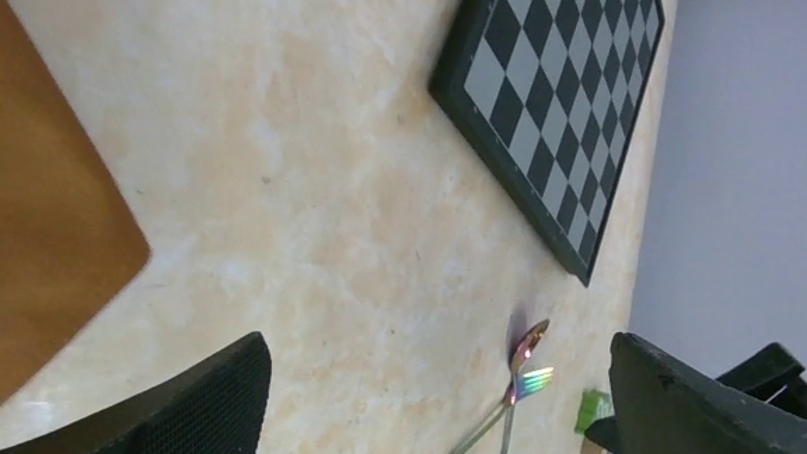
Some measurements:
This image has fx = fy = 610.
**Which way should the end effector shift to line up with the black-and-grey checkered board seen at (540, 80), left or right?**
right

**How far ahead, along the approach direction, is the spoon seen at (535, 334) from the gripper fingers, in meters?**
0.211 m

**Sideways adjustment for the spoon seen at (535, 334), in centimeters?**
right 8.1 cm

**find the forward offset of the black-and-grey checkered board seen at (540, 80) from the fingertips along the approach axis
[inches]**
11.7 in

